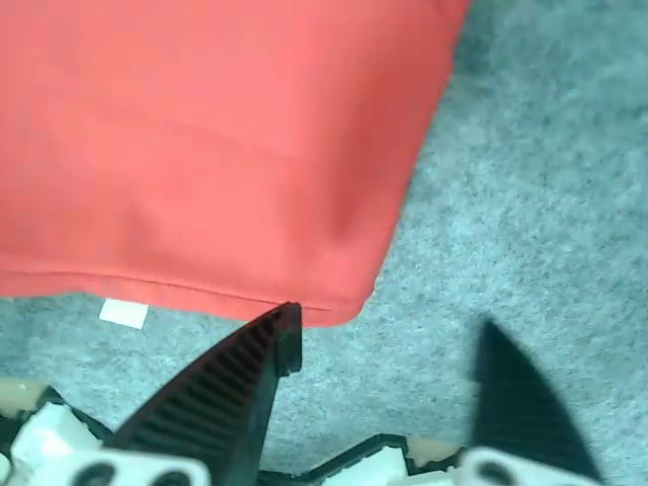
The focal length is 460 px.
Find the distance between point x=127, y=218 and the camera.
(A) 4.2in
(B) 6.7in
B

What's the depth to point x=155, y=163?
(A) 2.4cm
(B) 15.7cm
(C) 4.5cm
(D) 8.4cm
B

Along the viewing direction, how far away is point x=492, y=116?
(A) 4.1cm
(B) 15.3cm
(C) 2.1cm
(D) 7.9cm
B

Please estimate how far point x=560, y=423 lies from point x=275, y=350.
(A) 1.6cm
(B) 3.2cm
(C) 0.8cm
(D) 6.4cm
D

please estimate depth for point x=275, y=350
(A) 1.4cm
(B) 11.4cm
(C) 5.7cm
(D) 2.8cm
B

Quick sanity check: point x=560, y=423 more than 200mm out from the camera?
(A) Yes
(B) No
B

